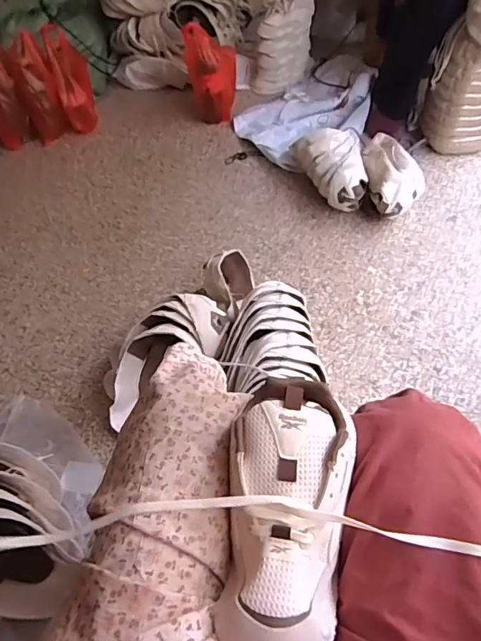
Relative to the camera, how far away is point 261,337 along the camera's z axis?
2.884 ft

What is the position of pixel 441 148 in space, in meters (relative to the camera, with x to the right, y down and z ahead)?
(0.560, -0.480, 1.334)

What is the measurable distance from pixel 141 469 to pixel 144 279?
0.771 m

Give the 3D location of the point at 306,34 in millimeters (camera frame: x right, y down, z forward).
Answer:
(216, -943, 1575)

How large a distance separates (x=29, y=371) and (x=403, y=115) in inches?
48.52

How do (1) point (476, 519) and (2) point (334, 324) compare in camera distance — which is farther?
(2) point (334, 324)

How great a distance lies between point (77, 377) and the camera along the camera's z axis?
3.292 ft

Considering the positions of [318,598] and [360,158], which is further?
[360,158]

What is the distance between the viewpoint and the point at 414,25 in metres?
1.240

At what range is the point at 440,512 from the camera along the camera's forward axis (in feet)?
1.281

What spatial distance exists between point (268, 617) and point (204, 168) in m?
1.257

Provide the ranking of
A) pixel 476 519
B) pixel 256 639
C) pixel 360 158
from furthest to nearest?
pixel 360 158
pixel 476 519
pixel 256 639

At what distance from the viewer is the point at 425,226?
1.176 meters

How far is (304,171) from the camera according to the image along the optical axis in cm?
131.6

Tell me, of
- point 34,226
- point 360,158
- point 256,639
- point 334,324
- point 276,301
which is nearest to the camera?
point 256,639

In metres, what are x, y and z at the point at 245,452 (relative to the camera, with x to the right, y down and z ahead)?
(0.005, 0.115, 0.415)

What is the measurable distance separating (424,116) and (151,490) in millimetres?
1332

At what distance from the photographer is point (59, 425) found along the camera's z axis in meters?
0.935

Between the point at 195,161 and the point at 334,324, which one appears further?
the point at 195,161

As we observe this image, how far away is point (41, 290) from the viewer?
45.49 inches

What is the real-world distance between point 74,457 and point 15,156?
1.063 m

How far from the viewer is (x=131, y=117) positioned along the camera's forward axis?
5.315 ft

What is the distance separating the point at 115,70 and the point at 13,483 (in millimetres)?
1588
